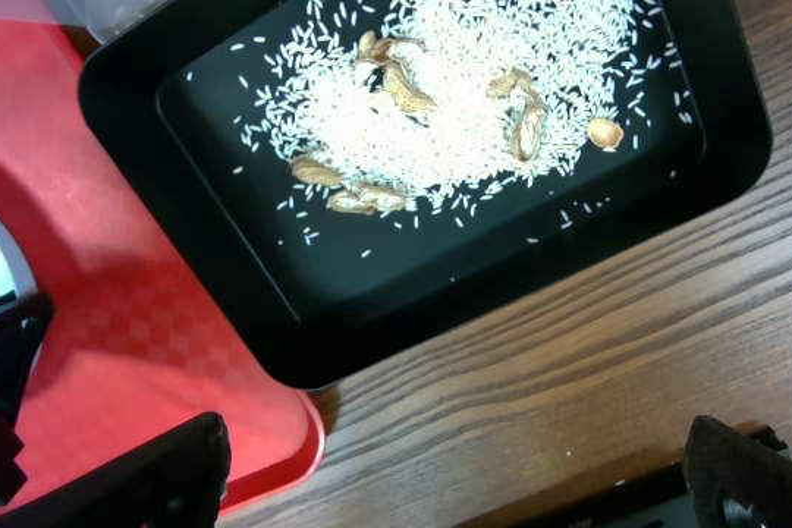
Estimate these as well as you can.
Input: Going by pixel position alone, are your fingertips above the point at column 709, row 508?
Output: Yes.
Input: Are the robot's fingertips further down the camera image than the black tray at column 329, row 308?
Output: Yes.
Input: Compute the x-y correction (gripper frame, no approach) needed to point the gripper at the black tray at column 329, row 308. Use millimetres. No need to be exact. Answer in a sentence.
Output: In the gripper's own frame, pointing the fingers straight at the black tray at column 329, row 308 calls for a shift of 76 millimetres to the left and 70 millimetres down.
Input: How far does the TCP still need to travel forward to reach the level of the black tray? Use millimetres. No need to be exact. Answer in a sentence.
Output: Depth-wise, along the approach, the black tray lies in front of the fingers by 171 millimetres.
